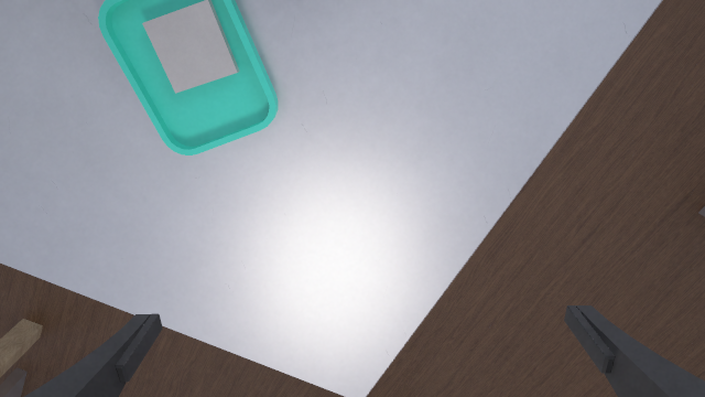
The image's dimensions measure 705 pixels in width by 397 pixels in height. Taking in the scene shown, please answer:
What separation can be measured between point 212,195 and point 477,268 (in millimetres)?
1268

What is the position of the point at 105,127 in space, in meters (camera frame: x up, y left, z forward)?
(0.059, 0.204, 0.345)

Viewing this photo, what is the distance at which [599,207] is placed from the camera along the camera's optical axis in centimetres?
137.2

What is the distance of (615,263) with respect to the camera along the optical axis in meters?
1.46

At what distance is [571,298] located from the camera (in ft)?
4.99

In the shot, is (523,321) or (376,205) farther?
(523,321)

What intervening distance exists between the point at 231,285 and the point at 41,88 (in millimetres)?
228

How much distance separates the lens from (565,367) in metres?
1.66

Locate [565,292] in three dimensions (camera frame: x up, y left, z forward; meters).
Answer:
(-0.340, -0.770, 1.511)

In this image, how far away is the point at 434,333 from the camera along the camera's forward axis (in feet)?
5.25

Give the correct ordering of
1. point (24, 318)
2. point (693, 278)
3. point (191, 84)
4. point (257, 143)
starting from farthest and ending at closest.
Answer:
point (24, 318), point (693, 278), point (257, 143), point (191, 84)

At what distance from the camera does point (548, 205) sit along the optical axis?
1.37 metres

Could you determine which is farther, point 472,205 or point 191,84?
point 472,205

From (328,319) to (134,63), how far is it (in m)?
0.29

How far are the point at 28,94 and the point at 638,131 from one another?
1466 millimetres

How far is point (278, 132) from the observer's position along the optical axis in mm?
344

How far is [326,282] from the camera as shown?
404 mm

